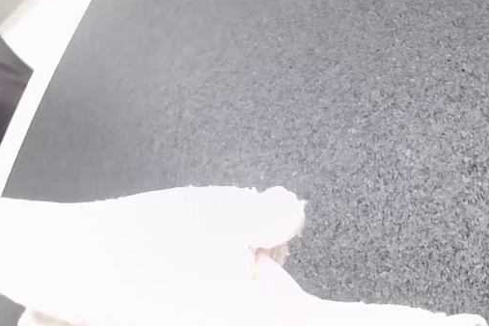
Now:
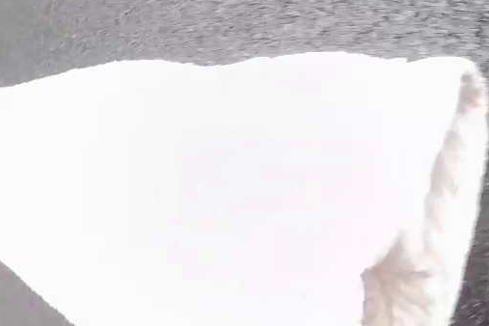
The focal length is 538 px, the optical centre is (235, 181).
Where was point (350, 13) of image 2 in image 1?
[426, 272]
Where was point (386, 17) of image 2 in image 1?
[448, 279]
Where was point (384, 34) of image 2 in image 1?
[445, 290]
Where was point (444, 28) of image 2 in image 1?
[481, 290]
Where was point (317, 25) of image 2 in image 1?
[404, 277]
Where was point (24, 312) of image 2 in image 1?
out of view
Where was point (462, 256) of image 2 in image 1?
out of view
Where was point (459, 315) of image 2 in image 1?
out of view
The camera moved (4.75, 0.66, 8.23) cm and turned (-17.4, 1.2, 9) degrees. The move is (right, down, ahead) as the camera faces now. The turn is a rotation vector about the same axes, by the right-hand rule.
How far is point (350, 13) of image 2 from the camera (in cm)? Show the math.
Match in image 1: (426, 272)
Lens distortion: too large to triangulate
Depth by eye ≈ 13.8 cm
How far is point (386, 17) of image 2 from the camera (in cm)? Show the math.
Match in image 1: (448, 279)
Lens distortion: too large to triangulate
Depth by eye ≈ 13.0 cm
